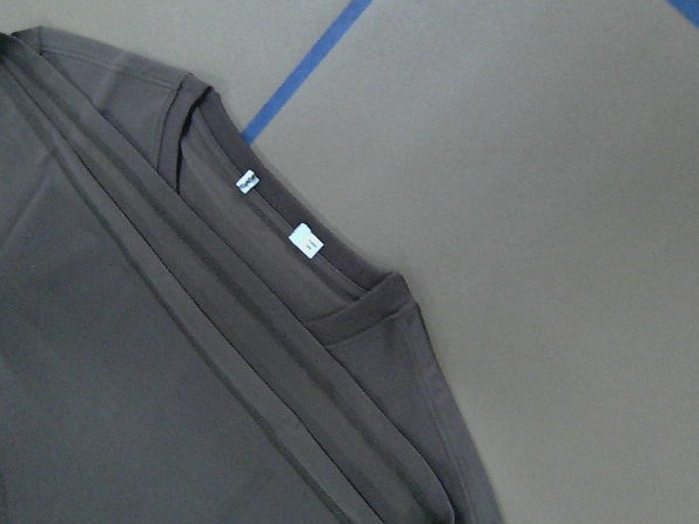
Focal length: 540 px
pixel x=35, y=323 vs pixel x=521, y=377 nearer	pixel x=521, y=377
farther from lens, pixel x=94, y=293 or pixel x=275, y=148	pixel x=94, y=293
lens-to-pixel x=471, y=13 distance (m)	0.287
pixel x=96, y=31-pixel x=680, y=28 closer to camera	pixel x=680, y=28
